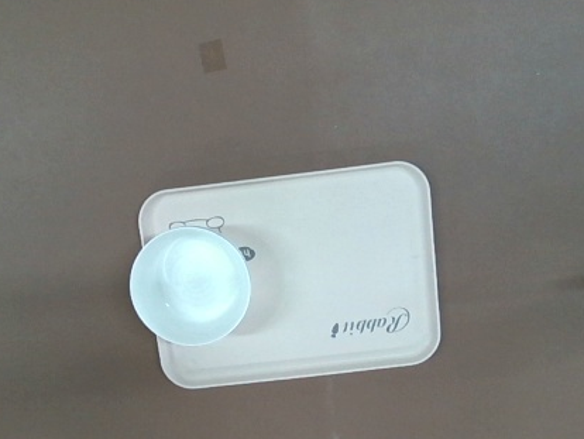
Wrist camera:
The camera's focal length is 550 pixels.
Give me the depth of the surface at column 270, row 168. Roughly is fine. around 58 centimetres
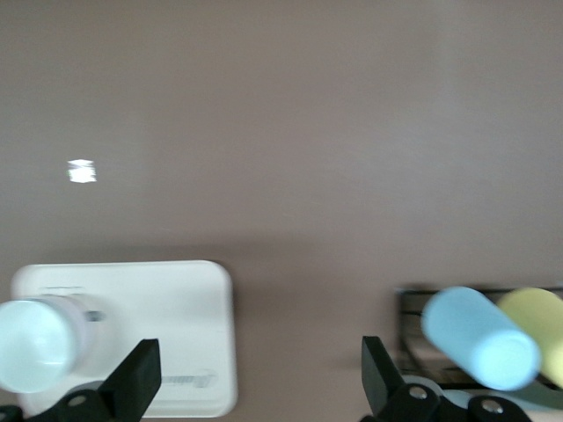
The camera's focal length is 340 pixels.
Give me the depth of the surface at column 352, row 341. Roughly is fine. around 46 centimetres
